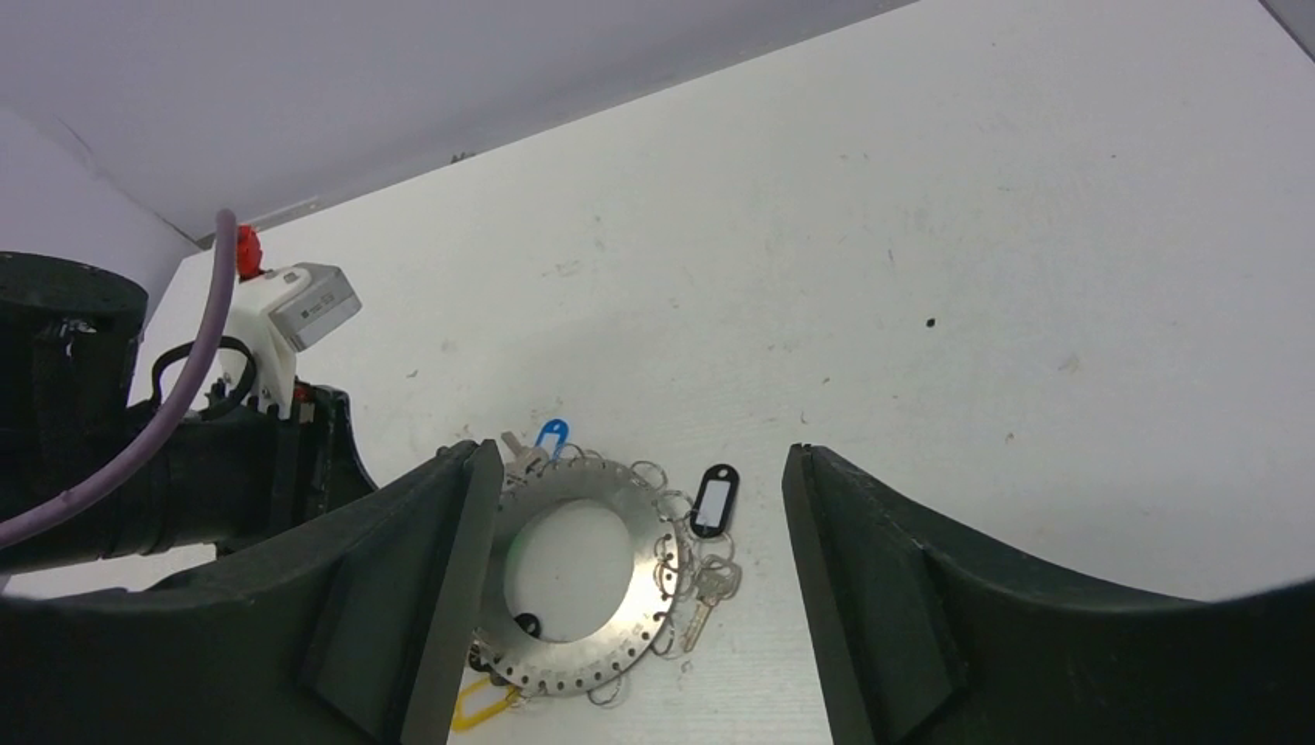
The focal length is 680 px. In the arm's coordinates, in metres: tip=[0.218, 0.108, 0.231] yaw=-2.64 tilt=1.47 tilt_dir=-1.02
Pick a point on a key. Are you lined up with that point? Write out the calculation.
Key: at (718, 575)
Where the gripper would land if lowered vertically: (828, 652)
Offset right in the picture ≈ -0.054 m
Offset up in the picture ≈ 0.045 m
Picture right, in the arm's axes = (cos(yaw), sin(yaw)) = (cos(-2.64), sin(-2.64)) = (-0.877, -0.481)
Picture up, in the arm's axes = (-sin(yaw), cos(yaw)) = (0.481, -0.877)
Move = offset right * picture right + offset up * picture up = -0.054 * (-0.877, -0.481) + 0.045 * (0.481, -0.877) = (0.069, -0.013) m
Target = tip + move = (0.218, 0.108) + (0.069, -0.013) = (0.287, 0.095) m
Length of the move = sqrt(0.069^2 + (-0.013)^2) = 0.070 m
Lined up (within 0.02 m)? 0.070 >= 0.02, so no
